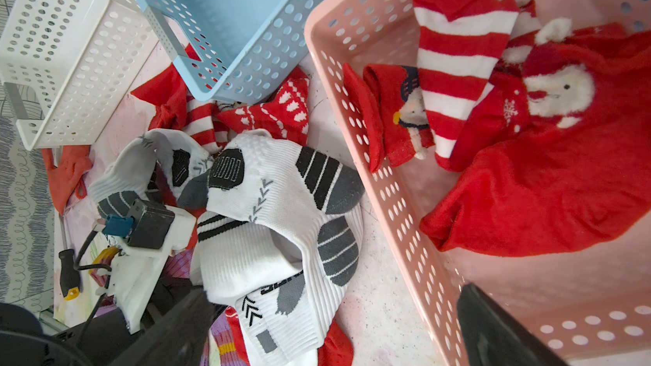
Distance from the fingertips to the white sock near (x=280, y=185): 15.7 cm.
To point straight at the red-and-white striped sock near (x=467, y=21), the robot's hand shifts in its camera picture up.
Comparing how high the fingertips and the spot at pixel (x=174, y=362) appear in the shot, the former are higher.
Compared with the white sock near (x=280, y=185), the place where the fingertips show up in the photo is lower.
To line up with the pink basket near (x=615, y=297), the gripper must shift right.
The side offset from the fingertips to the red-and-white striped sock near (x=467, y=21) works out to 9.5 cm to the right.
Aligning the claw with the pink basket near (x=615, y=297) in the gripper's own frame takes 21.1 cm to the right and 8.9 cm down.
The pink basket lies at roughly 19.5 cm from the camera.
